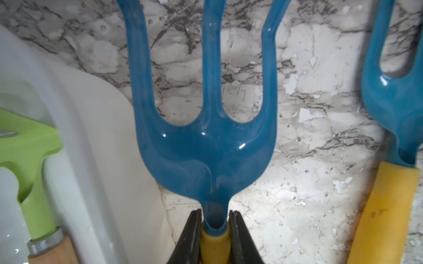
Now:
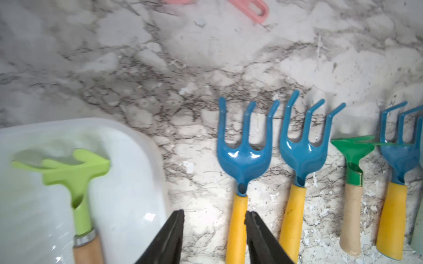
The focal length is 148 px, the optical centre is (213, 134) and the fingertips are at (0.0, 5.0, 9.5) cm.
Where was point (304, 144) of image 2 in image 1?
[415, 82]
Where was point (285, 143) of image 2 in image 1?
[373, 82]
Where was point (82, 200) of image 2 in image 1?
[31, 190]
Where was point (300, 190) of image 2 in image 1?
[407, 174]
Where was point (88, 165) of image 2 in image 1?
[33, 138]
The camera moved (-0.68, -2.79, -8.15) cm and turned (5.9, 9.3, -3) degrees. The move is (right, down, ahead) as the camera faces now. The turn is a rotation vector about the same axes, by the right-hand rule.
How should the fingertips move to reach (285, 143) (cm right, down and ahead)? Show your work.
Same point in image 1: (373, 82)
Lens distortion: small
With the camera's turn undone = (373, 82) rotated by (-5.9, -9.3, 3) degrees = (327, 111)
Parallax in x = 327 - 285 = 42 px
Pixels from centre = 327 - 213 = 114 px
Depth = (focal length · move right - pixels from centre · move ahead) / parallax = (148 · (-0.68) - 114 · (-8.15)) / 42 = (-100.64 - (-929.1)) / 42 = 828.46 / 42 = 19.7 cm
Right of the camera = (x - centre x) · depth / focal length = (285 - 213) · 19.7 / 148 = 9.6 cm
Down from the camera = (y - centre y) · depth / focal length = (143 - 134) · 19.7 / 148 = 1.2 cm
Offset = (right, down, depth) - fingertips = (9.6, 1.2, 19.7) - (0.0, 5.0, 9.5) = (9.6, -3.8, 10.2) cm
Between the fingers? no
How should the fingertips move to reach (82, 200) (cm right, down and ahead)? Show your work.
Same point in image 1: (31, 190)
Lens distortion: small
With the camera's turn undone = (31, 190) rotated by (-5.9, -9.3, 3) degrees = (-63, 213)
Parallax in x = -63 - 82 = -145 px
Pixels from centre = -63 - 213 = -276 px
Depth = (focal length · move right - pixels from centre · move ahead) / parallax = (148 · (-0.68) - (-276) · (-8.15)) / (-145) = (-100.64 - 2249.4) / (-145) = -2350.04 / (-145) = 16.2 cm
Right of the camera ≈ -14.4 cm
Down from the camera ≈ 6.8 cm
Offset = (right, down, depth) - fingertips = (-14.4, 6.8, 16.2) - (0.0, 5.0, 9.5) = (-14.4, 1.8, 6.7) cm
Between the fingers? no
